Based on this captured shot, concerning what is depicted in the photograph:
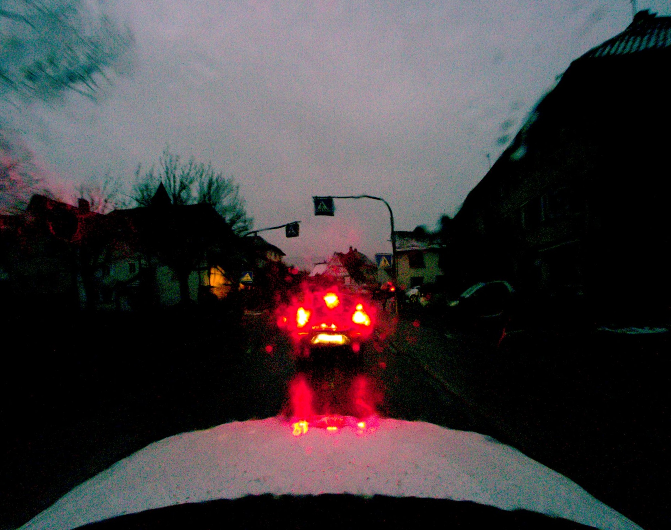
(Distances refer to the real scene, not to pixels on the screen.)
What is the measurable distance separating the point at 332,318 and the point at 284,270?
2796 centimetres

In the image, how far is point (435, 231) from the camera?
44.4 meters

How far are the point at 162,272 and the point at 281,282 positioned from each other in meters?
11.0

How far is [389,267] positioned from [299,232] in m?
9.35

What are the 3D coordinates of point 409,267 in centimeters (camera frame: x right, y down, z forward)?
(910, 41, 4184)

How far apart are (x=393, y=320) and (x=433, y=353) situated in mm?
7604

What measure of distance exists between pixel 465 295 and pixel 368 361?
6.73 meters

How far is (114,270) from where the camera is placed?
30.0 meters

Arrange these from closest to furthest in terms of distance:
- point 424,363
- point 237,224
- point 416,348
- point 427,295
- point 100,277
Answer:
point 424,363 → point 416,348 → point 237,224 → point 427,295 → point 100,277

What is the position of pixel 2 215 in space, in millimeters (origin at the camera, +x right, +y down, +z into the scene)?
(-12738, -1862, 12323)

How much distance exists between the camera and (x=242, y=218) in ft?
55.0

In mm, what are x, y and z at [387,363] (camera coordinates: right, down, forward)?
(1089, 2018, 6902)

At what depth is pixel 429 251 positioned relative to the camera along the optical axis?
41.3 meters

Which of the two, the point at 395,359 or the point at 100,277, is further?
the point at 100,277

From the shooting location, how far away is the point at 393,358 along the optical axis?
7.34 m

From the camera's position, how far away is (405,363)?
696cm

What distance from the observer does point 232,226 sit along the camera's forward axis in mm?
17023

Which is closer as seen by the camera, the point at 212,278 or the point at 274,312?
the point at 274,312

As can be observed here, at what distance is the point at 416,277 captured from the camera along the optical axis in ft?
137

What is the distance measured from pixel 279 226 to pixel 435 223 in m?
27.2

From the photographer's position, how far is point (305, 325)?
7.25 m

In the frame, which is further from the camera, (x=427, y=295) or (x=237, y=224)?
(x=427, y=295)

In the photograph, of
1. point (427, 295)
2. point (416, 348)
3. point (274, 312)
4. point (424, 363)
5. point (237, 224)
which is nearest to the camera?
point (424, 363)
